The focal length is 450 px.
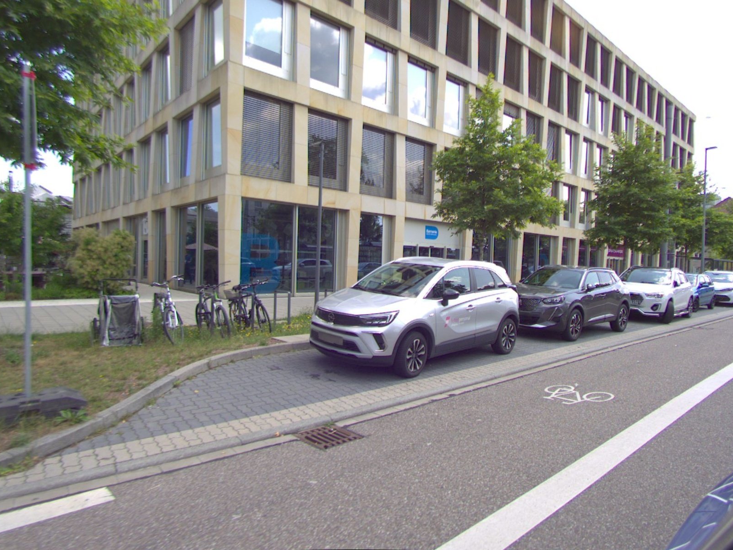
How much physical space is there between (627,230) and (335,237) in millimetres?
13796

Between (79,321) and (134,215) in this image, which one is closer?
(79,321)

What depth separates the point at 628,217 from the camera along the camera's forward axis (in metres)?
21.5

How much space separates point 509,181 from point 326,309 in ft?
33.3

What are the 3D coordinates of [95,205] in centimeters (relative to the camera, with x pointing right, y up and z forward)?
(-1927, 476, 3191)

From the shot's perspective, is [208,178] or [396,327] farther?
[208,178]

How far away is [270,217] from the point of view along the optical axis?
2363 cm

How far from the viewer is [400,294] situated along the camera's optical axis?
6582 mm

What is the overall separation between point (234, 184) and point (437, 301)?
36.4ft

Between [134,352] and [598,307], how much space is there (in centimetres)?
945

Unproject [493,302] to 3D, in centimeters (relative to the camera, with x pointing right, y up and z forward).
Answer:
(210, -44, 759)

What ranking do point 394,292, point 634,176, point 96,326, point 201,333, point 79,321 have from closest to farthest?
point 394,292, point 96,326, point 201,333, point 79,321, point 634,176

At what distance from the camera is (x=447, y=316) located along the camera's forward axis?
6.71 metres

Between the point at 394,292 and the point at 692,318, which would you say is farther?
the point at 692,318

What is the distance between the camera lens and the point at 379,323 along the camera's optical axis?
6.00 metres

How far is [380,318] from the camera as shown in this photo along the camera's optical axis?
6056mm

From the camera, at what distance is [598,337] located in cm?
1036

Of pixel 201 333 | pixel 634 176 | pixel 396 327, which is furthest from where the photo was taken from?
pixel 634 176

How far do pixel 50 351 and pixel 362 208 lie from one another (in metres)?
13.9

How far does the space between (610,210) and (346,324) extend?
21.7m

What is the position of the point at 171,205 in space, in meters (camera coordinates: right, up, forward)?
(-8.44, 2.91, 19.42)

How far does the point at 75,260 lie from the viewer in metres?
14.7

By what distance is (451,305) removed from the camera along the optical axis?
22.3 ft
